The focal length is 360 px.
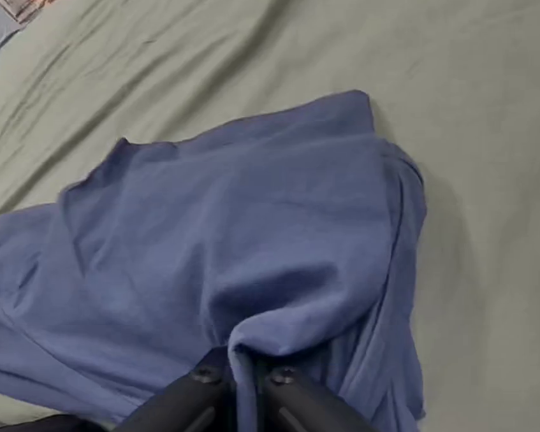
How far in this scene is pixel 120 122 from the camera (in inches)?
11.01

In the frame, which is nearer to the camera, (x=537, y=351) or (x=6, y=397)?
(x=537, y=351)

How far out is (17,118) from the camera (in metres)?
0.420

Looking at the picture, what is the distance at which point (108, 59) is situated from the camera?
1.206 feet

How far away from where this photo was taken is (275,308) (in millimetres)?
118

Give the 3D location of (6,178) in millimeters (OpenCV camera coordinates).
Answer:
(-297, -40, 337)

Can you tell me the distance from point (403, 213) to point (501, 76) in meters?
0.106

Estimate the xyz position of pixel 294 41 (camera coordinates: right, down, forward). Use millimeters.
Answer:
(19, -124, 239)

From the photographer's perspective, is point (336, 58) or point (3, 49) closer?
point (336, 58)

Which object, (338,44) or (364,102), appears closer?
(364,102)

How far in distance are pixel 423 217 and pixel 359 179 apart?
0.034m

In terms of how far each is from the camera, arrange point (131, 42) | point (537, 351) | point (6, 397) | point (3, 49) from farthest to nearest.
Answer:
point (3, 49)
point (131, 42)
point (6, 397)
point (537, 351)

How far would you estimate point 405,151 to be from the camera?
0.164 metres

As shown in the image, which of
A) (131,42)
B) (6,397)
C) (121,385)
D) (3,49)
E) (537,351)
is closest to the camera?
(537,351)

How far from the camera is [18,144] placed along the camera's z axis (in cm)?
36.7

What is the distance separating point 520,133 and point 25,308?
27.4 centimetres

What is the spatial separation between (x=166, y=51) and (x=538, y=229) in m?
0.321

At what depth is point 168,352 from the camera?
13.5 cm

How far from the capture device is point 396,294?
12.2 centimetres

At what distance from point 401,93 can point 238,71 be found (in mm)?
120

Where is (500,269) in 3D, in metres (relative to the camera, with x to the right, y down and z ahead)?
(0.091, 0.021, 0.125)

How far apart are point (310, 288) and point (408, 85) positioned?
13.1cm

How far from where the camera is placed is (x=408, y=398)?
0.368ft
